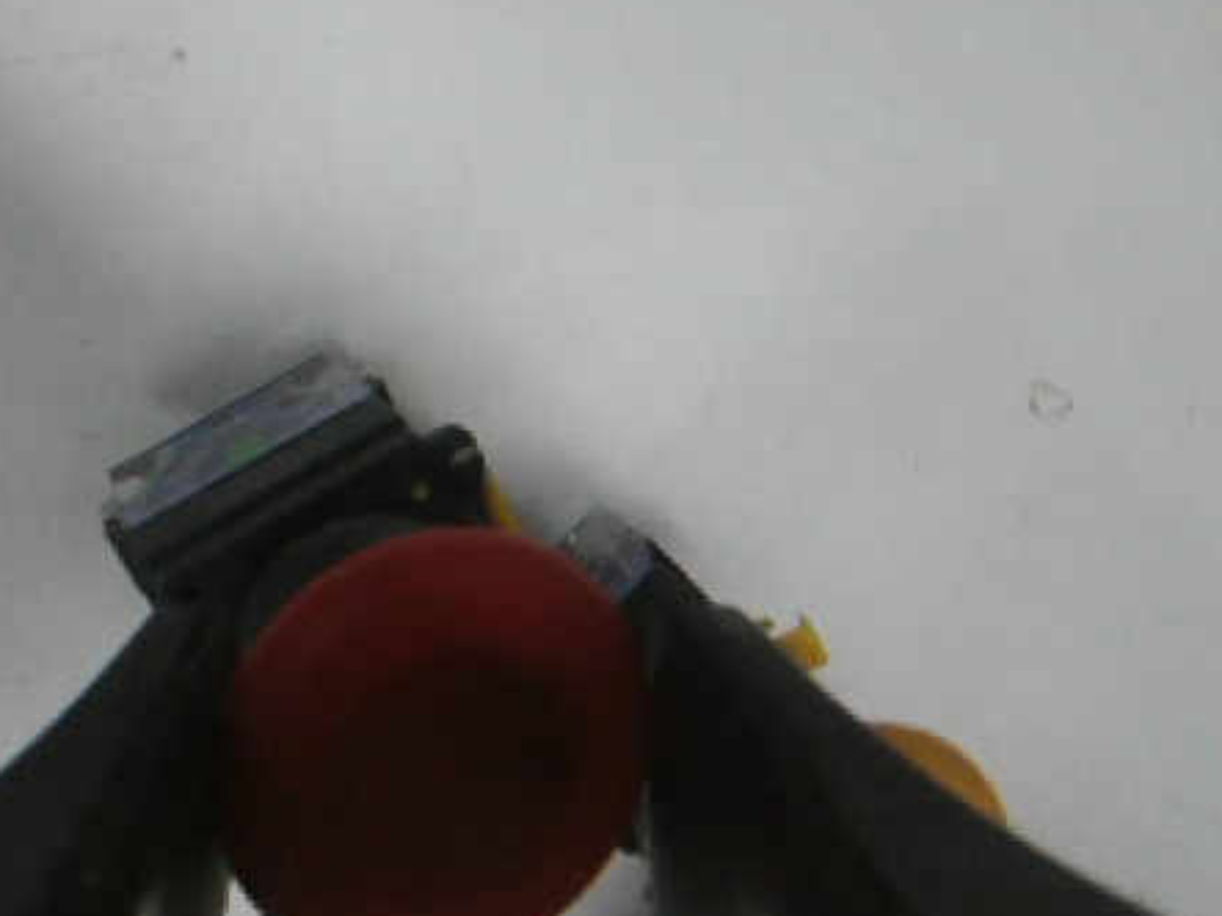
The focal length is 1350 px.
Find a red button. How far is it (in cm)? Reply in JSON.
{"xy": [437, 727], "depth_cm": 10.8}
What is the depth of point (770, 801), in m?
0.092
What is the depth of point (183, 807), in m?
0.099
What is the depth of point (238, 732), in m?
0.109
